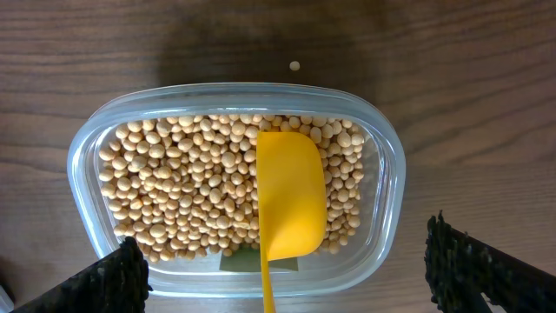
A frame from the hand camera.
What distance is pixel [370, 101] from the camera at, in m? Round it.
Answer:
Estimated at 0.19 m.
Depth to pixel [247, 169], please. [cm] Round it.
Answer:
Pixel [247, 169] sits about 15 cm away.
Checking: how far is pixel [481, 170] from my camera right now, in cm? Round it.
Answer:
21 cm, roughly.
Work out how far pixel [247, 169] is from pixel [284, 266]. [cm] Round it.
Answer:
~7 cm
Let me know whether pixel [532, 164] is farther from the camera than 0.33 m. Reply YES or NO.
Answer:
NO
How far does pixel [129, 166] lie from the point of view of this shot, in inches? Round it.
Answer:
It's about 6 in away.
